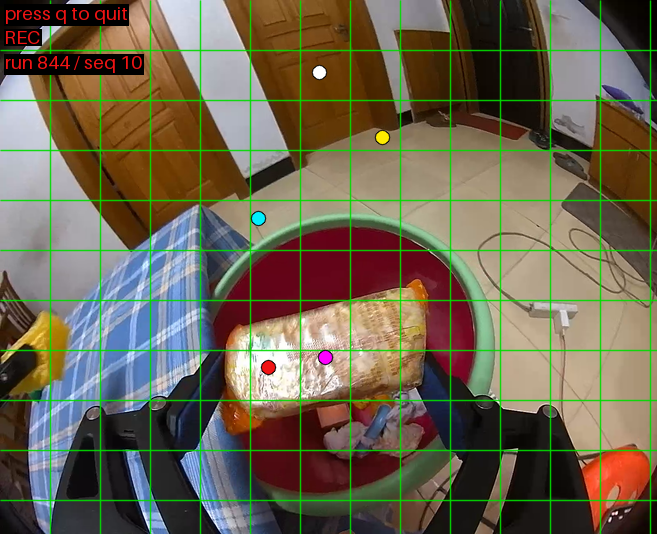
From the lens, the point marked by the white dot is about 1.5 meters away.
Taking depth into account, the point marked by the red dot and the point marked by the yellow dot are 2.0 meters apart.
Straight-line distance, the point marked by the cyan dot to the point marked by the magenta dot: 1.4 meters.
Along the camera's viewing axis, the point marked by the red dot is 0.1 meters out.
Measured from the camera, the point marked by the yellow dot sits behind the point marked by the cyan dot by 0.3 meters.
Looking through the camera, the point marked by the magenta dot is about 0.1 meters away.
